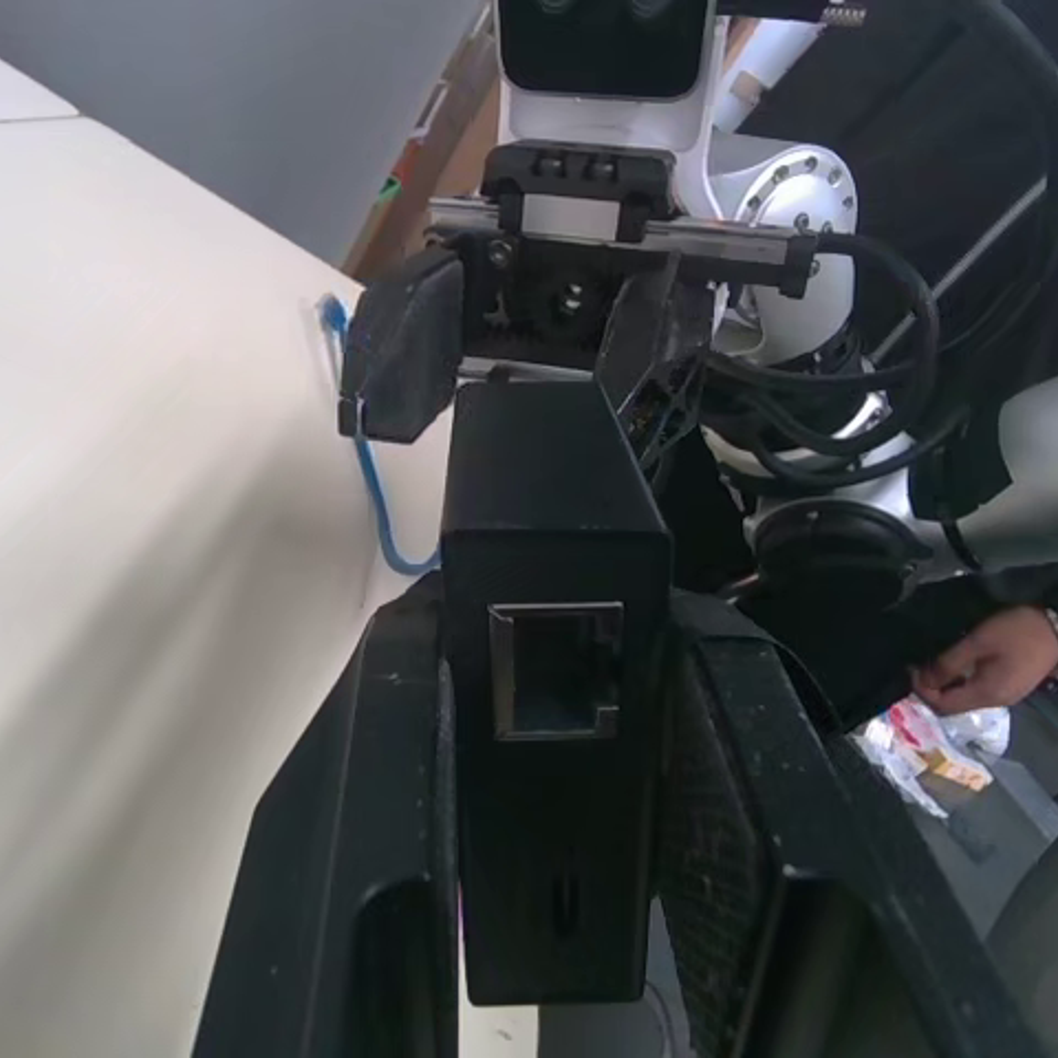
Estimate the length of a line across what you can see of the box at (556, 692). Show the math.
Physical span ≈ 7.4 cm
Opposite edges: (556, 382), (556, 1001)
Apparent span = 1001 − 382 = 619 px
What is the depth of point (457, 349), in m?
0.185
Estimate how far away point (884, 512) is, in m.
0.333
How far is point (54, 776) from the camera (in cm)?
20.2
